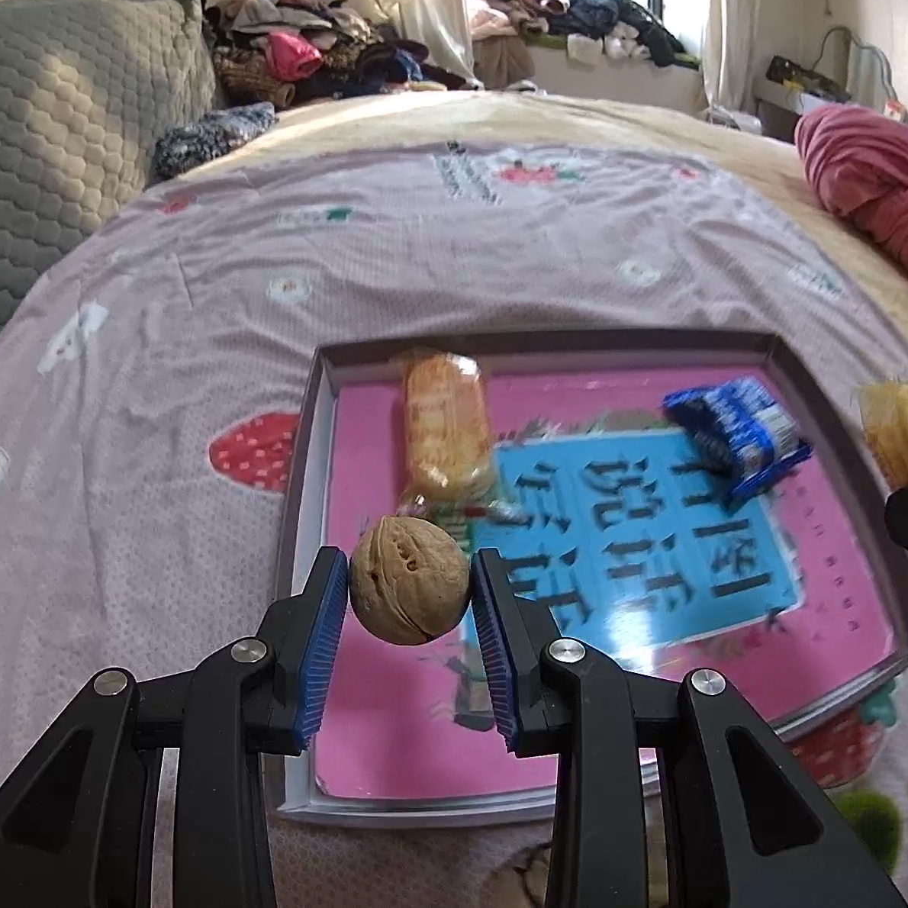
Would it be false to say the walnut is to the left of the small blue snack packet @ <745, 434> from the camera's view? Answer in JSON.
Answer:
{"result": "no"}
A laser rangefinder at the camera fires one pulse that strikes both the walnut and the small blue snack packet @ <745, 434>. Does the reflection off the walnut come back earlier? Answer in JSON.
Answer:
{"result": "yes"}
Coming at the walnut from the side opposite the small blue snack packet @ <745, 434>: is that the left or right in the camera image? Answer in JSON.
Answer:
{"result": "left"}
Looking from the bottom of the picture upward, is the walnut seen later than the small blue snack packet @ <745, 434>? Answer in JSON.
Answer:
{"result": "no"}
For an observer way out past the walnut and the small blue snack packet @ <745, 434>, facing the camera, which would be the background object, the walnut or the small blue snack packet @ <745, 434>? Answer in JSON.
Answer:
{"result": "the walnut"}
